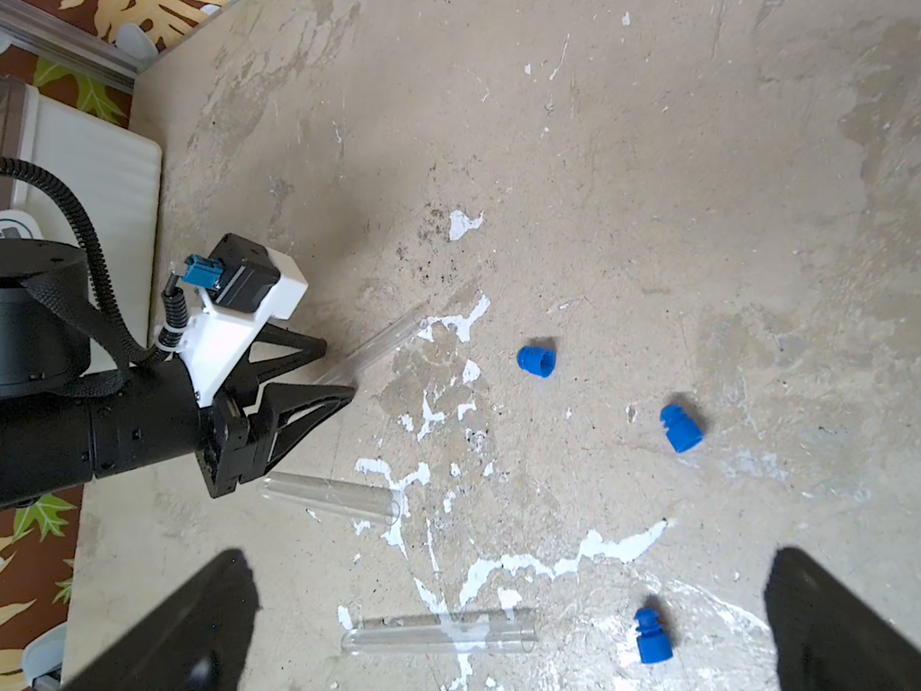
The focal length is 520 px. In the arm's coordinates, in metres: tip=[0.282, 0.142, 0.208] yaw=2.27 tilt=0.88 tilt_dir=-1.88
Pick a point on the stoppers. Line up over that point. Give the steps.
Stoppers: pixel (534, 359)
Spot straight below the gripper: (727, 484)
Offset right in the picture ≈ -0.098 m
Offset up in the picture ≈ 0.060 m
Picture right, in the arm's axes = (cos(yaw), sin(yaw)) = (cos(2.27), sin(2.27)) = (-0.644, 0.765)
Picture up, in the arm's axes = (-sin(yaw), cos(yaw)) = (-0.765, -0.644)
Move = offset right × picture right + offset up × picture up = -0.098 × (-0.644, 0.765) + 0.060 × (-0.765, -0.644) = (0.017, -0.114) m
Target = tip + move = (0.282, 0.142) + (0.017, -0.114) = (0.299, 0.028) m
Distance to move = √(0.017² + (-0.114)²) = 0.115 m
Lined up before the move (within 0.02 m)? 0.115 ≥ 0.02, so no
